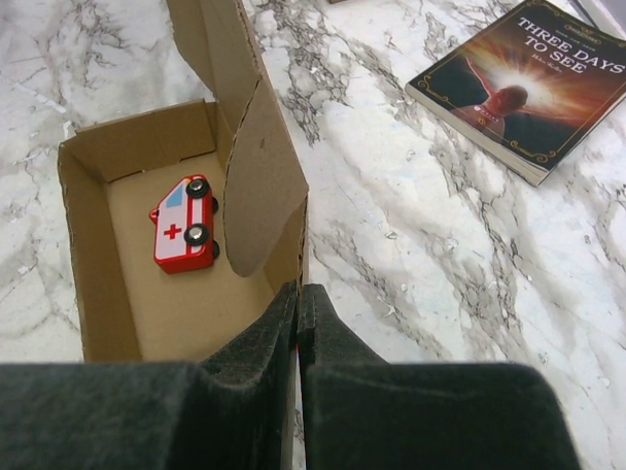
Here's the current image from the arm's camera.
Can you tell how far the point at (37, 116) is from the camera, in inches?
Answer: 13.8 in
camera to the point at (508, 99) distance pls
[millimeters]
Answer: 357 mm
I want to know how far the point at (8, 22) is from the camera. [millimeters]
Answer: 407 mm
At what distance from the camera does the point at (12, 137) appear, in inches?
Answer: 13.4 in
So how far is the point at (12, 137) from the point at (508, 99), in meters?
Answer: 0.427 m
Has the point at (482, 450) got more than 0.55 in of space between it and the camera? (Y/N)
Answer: Y
